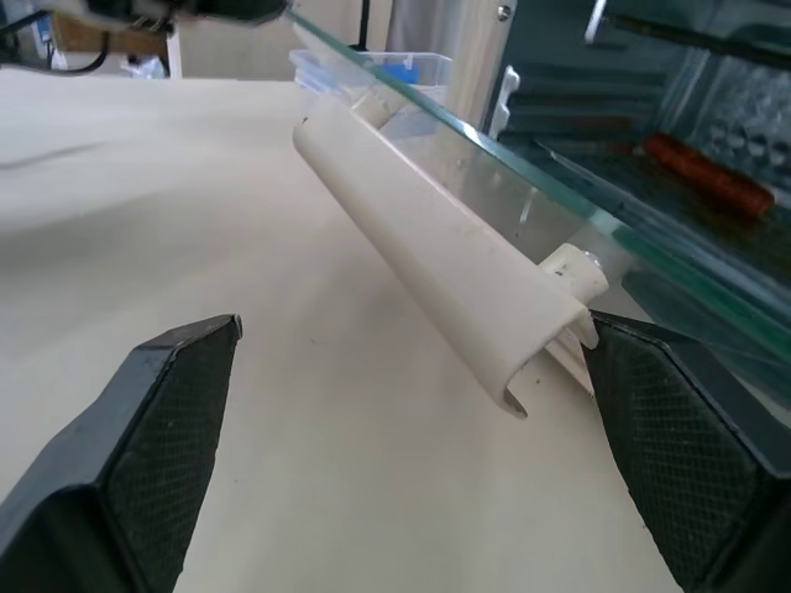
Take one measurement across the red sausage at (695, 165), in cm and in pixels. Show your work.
Actual span ≈ 9.9 cm
Endpoints: (649, 137), (766, 210)
Span in the image = √((766 − 649)² + (210 − 137)²) = 138 px
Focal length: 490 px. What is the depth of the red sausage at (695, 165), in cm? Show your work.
Distance = focal length × actual span ÷ span in the image = 490 × 9.9 ÷ 138 = 35.2 cm
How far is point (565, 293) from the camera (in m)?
0.093
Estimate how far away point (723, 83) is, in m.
0.343
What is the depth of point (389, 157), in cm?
13.3
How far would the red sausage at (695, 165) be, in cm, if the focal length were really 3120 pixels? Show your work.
Distance = focal length × actual span ÷ span in the image = 3120 × 9.9 ÷ 138 = 223.8 cm
